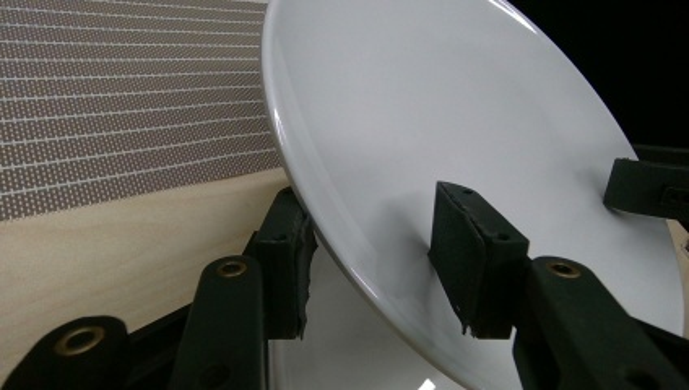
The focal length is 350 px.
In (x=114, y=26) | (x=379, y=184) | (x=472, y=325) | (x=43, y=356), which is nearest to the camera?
(x=43, y=356)

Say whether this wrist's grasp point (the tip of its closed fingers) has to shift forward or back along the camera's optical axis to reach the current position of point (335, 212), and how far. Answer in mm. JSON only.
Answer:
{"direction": "back", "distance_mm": 23}

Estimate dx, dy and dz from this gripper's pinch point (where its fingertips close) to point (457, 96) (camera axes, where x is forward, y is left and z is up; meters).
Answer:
(0.048, -0.042, 0.053)

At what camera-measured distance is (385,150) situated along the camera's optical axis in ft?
0.37

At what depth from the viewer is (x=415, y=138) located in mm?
129

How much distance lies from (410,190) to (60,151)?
163 mm

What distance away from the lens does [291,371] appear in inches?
5.84

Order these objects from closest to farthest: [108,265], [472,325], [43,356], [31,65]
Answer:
1. [43,356]
2. [472,325]
3. [108,265]
4. [31,65]

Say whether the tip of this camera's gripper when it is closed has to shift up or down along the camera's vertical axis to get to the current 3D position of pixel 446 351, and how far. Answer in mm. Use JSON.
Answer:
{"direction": "down", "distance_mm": 28}

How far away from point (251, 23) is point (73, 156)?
0.526ft

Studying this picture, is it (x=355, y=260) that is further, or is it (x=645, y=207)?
(x=645, y=207)

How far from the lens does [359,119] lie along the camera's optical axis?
4.36 inches

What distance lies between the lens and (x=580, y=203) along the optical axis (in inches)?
6.63

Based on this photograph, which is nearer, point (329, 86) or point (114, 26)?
point (329, 86)

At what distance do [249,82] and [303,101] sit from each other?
0.15m

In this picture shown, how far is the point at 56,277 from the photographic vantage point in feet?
0.46

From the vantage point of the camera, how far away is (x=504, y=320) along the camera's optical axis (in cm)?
7.5

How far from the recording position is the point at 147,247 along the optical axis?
0.16 metres

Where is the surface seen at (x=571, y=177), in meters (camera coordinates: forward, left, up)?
(0.174, -0.113, 0.009)

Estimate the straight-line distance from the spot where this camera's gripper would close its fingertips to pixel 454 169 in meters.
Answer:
0.04

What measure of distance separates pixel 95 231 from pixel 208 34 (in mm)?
154

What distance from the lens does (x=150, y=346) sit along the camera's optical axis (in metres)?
0.06

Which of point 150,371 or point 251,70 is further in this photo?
point 251,70

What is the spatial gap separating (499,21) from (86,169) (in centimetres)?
22.2

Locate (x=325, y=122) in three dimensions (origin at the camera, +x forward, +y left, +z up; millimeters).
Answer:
(99, 5, 20)

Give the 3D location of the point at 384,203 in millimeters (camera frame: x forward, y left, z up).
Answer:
(101, -11, -2)

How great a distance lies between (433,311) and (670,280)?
0.14 m
